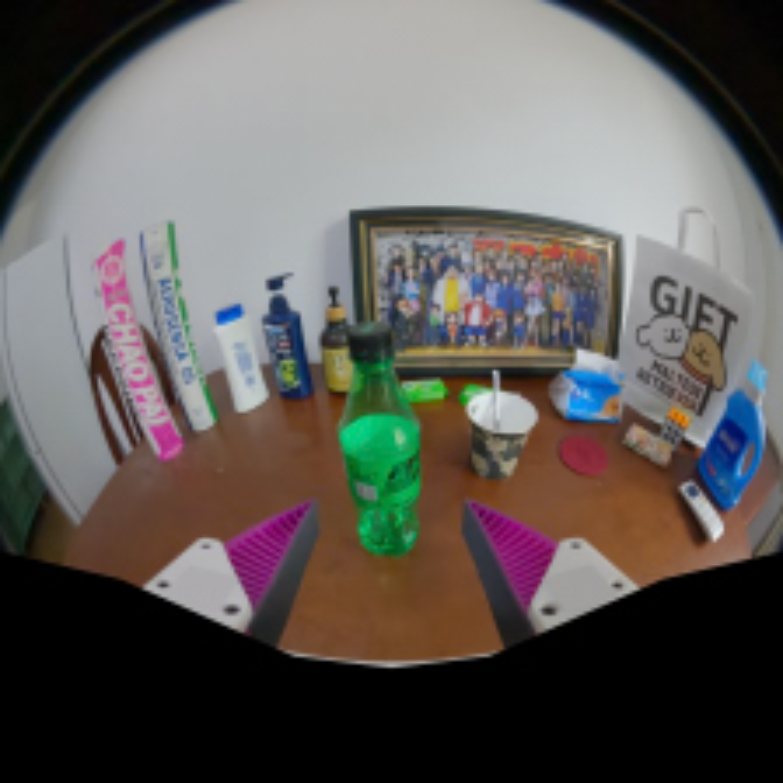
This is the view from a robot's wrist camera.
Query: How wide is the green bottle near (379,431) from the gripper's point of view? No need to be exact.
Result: approx. 57 millimeters
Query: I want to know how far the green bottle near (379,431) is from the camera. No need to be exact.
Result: approx. 216 millimeters
